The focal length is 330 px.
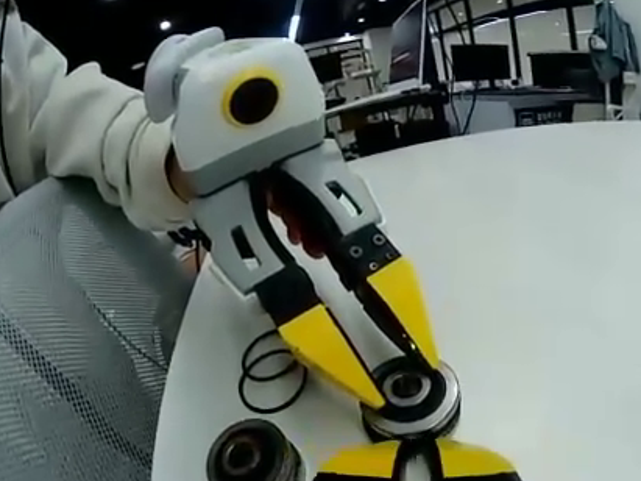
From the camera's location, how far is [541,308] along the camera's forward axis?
151mm

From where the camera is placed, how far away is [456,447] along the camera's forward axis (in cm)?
8.5

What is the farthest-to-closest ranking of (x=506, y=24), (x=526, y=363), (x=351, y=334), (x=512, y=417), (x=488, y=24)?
(x=488, y=24), (x=506, y=24), (x=351, y=334), (x=526, y=363), (x=512, y=417)

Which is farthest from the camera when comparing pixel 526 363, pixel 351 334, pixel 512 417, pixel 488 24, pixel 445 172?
pixel 488 24

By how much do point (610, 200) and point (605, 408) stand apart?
253 mm

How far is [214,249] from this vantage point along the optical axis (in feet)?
0.488

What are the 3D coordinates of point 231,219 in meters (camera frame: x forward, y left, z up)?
(0.156, 0.043, 0.011)

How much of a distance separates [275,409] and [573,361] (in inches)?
5.94

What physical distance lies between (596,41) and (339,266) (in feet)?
8.290

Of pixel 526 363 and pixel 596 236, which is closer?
pixel 526 363

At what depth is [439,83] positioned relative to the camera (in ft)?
2.331

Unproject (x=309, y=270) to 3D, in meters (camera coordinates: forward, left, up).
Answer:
(0.274, 0.009, -0.025)

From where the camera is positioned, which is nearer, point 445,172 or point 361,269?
point 361,269

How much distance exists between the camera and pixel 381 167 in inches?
20.36

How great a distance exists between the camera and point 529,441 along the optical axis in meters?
0.091

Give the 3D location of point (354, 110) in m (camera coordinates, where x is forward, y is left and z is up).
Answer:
(0.725, -0.065, 0.303)

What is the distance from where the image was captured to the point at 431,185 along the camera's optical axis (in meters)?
0.381

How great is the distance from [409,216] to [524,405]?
0.227 meters

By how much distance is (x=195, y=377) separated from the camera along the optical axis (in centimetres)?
19.7

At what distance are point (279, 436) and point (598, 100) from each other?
2606 millimetres

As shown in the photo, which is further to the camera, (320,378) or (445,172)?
(445,172)

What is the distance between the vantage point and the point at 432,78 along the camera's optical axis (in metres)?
0.689

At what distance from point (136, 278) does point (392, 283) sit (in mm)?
254
